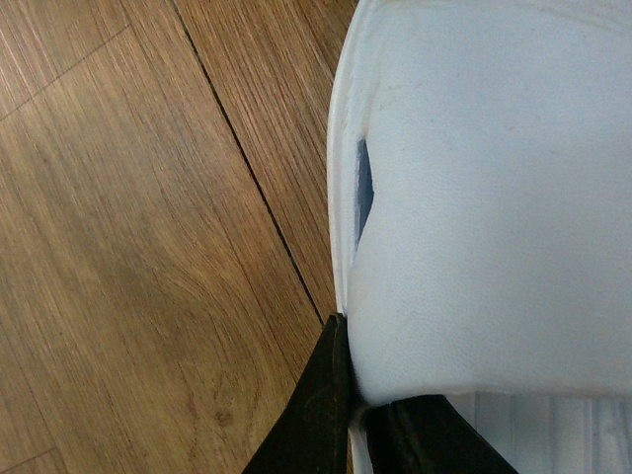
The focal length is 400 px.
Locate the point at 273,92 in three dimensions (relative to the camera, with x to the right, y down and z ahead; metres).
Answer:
(-0.014, -0.048, 0.126)

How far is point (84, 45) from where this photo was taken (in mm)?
142

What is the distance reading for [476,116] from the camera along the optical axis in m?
0.07

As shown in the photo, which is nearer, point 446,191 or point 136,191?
point 446,191

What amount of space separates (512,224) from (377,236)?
0.077 feet

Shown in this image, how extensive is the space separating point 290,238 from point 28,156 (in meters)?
0.11

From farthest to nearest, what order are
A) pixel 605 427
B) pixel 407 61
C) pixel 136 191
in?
pixel 136 191 → pixel 605 427 → pixel 407 61

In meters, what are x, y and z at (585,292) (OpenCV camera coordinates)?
(0.044, 0.008, 0.063)

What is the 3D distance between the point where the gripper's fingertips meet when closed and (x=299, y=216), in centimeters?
4.1

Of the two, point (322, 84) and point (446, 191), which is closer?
point (446, 191)

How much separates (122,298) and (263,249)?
5.9 centimetres

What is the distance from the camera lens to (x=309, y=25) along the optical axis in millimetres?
121

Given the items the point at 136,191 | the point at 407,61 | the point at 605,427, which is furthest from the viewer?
the point at 136,191

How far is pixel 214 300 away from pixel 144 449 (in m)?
0.07

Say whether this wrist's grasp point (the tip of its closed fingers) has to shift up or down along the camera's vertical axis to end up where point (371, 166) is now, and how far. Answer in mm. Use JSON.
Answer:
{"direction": "up", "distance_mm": 38}

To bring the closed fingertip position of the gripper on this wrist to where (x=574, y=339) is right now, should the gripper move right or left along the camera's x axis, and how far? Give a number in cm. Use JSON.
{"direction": "right", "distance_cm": 3.2}

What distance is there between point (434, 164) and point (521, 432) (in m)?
0.09

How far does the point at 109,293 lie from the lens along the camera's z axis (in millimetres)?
146

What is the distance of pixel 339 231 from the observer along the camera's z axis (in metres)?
0.11

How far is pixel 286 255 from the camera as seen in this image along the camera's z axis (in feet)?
0.42

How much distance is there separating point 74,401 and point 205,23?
149 millimetres

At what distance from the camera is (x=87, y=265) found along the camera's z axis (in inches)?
5.81

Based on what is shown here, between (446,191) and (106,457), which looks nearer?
(446,191)

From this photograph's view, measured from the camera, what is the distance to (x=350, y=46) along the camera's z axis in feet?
0.35

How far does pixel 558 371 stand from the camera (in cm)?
6.2

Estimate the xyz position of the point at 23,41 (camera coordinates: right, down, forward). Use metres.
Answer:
(-0.111, -0.076, 0.149)

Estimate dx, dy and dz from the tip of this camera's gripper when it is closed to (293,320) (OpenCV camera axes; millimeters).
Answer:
(-16, 4, 29)
